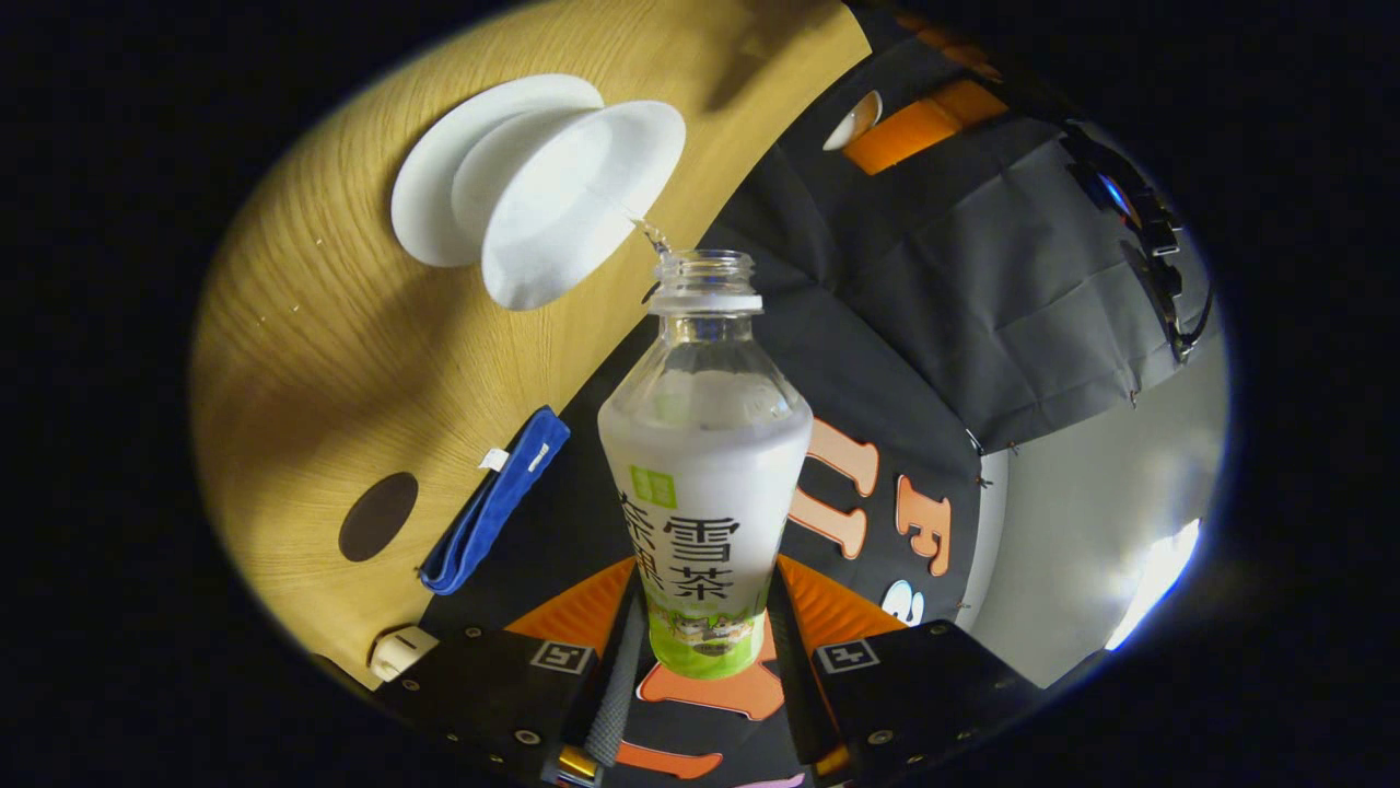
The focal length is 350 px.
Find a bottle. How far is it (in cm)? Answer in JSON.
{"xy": [707, 414], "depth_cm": 7.9}
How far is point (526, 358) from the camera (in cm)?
29.6
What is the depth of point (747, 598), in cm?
10.4
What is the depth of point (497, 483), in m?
0.363
